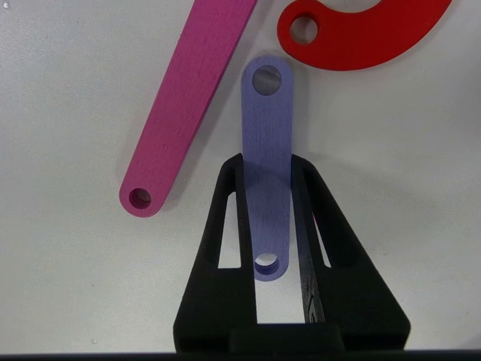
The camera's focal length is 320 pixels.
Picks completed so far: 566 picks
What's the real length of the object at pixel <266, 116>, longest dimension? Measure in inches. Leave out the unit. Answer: 3.3
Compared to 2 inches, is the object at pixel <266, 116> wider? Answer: no
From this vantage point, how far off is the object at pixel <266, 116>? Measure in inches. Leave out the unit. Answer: 4.3
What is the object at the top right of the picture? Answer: A red curved piece with a hole
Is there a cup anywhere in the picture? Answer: No, there is no cup in the picture.
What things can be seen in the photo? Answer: A lavender strip, a magenta strip, a red curved piece and a black gripper are in view on a pale surface.
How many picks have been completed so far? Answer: 566 picks have been completed so far.
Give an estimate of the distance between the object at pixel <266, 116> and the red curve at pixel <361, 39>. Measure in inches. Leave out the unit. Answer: 1.6
